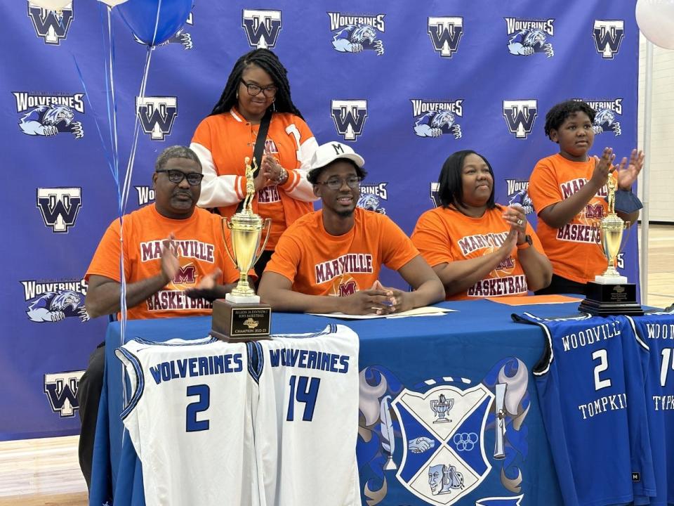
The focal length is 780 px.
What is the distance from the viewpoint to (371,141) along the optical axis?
4.18m

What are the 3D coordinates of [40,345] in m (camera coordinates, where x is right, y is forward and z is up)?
(-1.42, 3.74, -0.44)

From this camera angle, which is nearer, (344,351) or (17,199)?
(344,351)

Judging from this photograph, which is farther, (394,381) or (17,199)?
(17,199)

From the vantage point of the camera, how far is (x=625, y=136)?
4480mm

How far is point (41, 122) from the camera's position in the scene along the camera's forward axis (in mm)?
3646

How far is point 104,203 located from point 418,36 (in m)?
1.87

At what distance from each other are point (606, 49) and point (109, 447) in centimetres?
347

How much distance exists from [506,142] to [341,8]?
1167mm

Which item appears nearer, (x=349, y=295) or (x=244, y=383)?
(x=244, y=383)

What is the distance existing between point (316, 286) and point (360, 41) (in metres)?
1.66

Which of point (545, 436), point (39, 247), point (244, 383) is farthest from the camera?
point (39, 247)

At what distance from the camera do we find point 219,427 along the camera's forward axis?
2.08 m

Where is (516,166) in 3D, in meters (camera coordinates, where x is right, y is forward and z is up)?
(1.01, 4.38, 0.49)

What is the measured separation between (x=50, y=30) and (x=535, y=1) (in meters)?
2.56

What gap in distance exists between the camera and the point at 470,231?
3.45 metres

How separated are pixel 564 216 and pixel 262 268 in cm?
147

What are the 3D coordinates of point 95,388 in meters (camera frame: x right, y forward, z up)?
(-0.89, 2.87, -0.50)

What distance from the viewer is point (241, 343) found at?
7.07 feet

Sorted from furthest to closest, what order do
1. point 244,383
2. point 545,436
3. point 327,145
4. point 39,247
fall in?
1. point 39,247
2. point 327,145
3. point 545,436
4. point 244,383

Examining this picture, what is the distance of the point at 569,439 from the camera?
8.18 ft

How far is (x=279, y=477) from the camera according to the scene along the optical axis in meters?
2.17

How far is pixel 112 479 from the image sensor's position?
2404 mm
